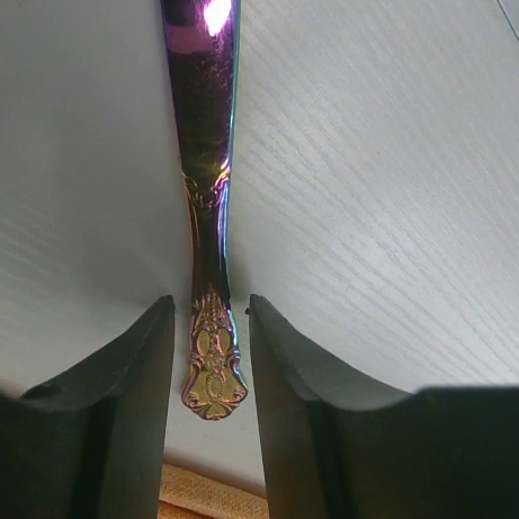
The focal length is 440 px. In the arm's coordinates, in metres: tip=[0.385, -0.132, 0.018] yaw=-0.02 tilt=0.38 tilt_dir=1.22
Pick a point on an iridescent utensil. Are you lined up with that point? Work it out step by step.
Iridescent utensil: pixel (202, 7)
Going straight down, the gripper lands at: (210, 306)
Offset right in the image ≈ -0.002 m
Offset up in the image ≈ 0.089 m
Image right, in the arm's axes = (cos(yaw), sin(yaw)) = (cos(-0.02), sin(-0.02)) = (1.000, -0.020)
Image up, in the arm's axes = (-sin(yaw), cos(yaw)) = (0.020, 1.000)
Move = offset right × image right + offset up × image up = -0.002 × (1.000, -0.020) + 0.089 × (0.020, 1.000) = (0.000, 0.089) m
New position = tip + move = (0.385, -0.132) + (0.000, 0.089) = (0.385, -0.043) m
Length of the move = √(0.000² + 0.089²) = 0.089 m
Lined up (within 0.02 m)? 0.089 ≥ 0.02, so no
